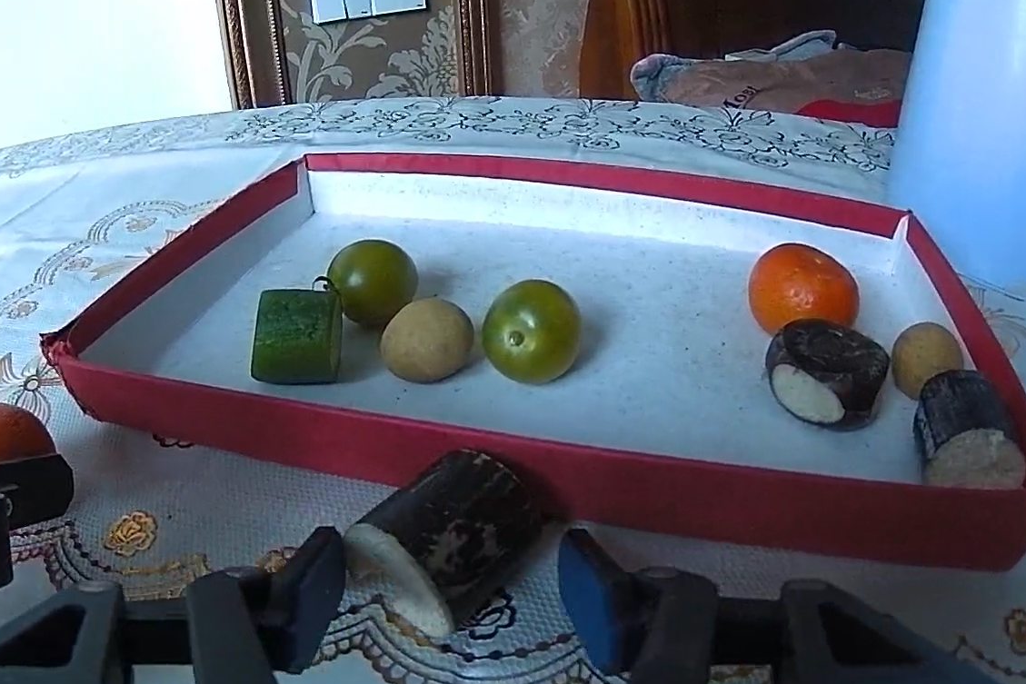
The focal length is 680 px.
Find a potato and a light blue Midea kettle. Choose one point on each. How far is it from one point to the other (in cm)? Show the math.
Potato: at (428, 337), depth ~ 22.1 cm
Light blue Midea kettle: at (1009, 160), depth ~ 24.7 cm
Difference in the image plane ~ 31.1 cm
Depth difference = 24.7 - 22.1 = 2.6 cm
Straight-line distance = sqrt(difference in the image plane**2 + depth difference**2) = sqrt(31.1**2 + 2.6**2) = 31.2 cm
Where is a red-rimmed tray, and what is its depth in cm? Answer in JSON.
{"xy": [665, 431], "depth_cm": 20.5}
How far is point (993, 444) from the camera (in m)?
0.147
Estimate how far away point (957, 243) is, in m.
0.286
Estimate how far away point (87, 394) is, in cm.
20.9
